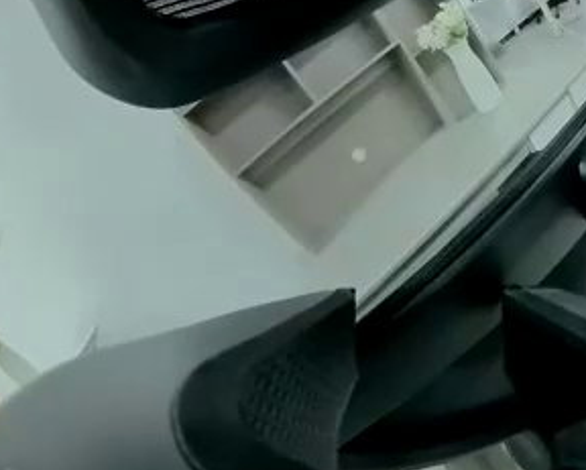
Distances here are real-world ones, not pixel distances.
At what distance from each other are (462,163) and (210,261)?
0.81 m

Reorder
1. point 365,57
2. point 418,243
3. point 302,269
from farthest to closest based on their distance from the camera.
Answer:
point 302,269 → point 365,57 → point 418,243

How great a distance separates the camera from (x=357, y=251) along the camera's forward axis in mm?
829

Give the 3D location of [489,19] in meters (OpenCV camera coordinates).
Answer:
(2.461, -2.910, 2.862)

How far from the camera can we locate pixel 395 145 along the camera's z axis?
0.96 metres

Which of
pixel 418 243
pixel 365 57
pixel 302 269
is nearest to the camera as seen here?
pixel 418 243

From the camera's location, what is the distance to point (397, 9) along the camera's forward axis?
2.485 feet

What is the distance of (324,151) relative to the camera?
0.98m

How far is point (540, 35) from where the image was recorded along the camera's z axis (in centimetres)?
221.1

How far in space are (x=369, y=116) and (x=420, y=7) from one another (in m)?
0.42

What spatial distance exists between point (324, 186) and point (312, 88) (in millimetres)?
319

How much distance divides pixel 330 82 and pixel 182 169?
49.8 cm

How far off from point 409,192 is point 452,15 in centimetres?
52.9

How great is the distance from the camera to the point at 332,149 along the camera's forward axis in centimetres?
97.9

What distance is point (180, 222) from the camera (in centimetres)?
100.2

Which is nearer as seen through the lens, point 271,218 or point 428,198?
point 428,198

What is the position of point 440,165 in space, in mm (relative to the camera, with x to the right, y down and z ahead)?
(397, -182, 770)

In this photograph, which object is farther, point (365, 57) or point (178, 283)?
point (178, 283)

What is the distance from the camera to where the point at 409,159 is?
94.9 centimetres

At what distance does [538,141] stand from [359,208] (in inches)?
23.42

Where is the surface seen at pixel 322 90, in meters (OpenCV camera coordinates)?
(0.064, -0.416, 0.852)

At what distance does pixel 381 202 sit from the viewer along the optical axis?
0.90 m

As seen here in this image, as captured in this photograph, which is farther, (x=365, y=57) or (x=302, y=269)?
(x=302, y=269)
